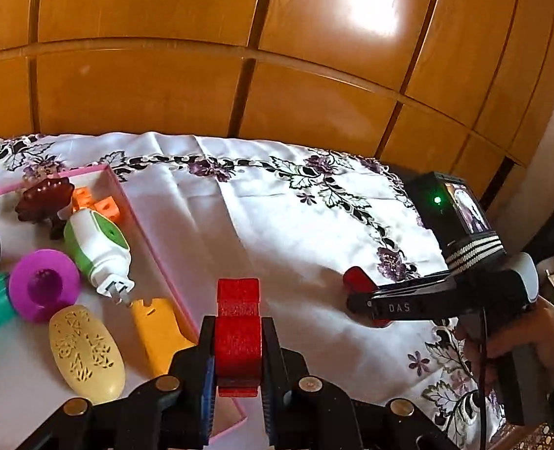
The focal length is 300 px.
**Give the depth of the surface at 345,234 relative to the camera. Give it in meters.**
The depth is 0.397 metres.

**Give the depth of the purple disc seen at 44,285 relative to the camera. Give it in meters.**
The depth is 0.168 metres.

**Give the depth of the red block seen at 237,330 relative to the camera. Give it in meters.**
The depth is 0.095 metres.

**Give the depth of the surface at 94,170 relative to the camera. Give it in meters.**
The depth is 0.290 metres.

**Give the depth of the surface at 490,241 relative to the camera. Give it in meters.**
The depth is 0.180 metres.

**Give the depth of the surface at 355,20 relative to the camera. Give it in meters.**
The depth is 0.494 metres.

